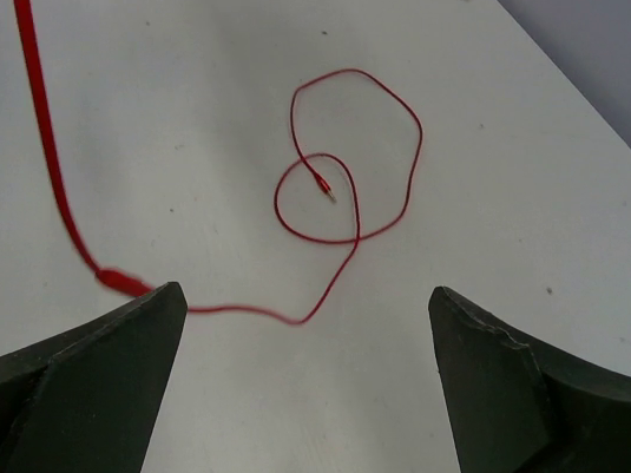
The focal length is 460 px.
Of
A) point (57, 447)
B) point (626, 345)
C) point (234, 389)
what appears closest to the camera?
point (57, 447)

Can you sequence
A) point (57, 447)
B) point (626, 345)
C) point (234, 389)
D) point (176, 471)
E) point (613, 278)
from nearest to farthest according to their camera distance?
point (57, 447) → point (176, 471) → point (234, 389) → point (626, 345) → point (613, 278)

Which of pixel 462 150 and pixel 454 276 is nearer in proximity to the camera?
pixel 454 276

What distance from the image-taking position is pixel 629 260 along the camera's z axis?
0.449 meters

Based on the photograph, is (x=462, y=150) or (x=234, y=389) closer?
(x=234, y=389)

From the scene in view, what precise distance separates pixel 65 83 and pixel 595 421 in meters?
0.553

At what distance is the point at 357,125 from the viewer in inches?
19.84

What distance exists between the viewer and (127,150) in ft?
1.474

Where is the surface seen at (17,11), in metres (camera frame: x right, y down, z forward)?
(-0.342, -0.258, 0.538)

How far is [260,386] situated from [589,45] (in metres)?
0.561

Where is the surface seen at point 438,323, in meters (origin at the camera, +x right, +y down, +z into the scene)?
(0.038, 0.027, 0.143)

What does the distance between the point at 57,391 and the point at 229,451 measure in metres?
0.269

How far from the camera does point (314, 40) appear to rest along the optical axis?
22.60 inches

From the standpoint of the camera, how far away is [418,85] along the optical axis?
55.2 centimetres

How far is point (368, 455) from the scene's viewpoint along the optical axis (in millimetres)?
327

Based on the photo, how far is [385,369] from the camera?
363 mm

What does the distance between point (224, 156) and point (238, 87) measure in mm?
100

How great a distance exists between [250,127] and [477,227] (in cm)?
25.0

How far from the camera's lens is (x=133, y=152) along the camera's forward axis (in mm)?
449

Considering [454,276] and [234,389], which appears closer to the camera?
[234,389]

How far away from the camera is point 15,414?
69mm

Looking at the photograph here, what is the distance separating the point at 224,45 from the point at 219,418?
1.378 ft

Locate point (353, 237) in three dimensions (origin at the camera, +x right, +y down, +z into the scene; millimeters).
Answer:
(35, 1, 426)
